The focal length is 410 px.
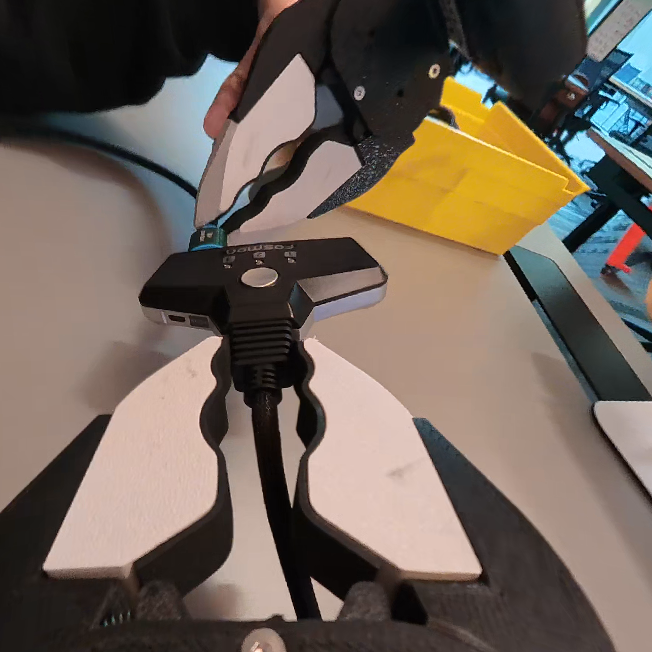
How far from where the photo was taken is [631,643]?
0.805ft

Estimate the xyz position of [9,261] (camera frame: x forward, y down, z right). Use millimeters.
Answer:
(208, -36, -179)

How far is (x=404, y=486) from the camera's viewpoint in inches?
3.04

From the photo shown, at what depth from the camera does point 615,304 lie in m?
3.080

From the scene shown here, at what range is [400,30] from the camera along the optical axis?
0.701 feet

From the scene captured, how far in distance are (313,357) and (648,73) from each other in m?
7.558

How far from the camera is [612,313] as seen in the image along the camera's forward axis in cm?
60.8

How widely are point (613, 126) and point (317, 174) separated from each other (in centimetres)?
643.4

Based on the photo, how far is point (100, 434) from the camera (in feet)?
0.260

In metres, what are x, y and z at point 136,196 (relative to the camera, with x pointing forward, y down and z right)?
(0.299, -0.095, -0.145)

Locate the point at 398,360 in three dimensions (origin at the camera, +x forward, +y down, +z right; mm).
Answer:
(319, 29, 50)

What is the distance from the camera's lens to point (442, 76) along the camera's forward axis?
23.4cm

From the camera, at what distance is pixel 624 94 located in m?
4.940

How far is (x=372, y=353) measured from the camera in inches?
12.20

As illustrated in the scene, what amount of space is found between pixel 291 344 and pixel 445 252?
1.276 feet
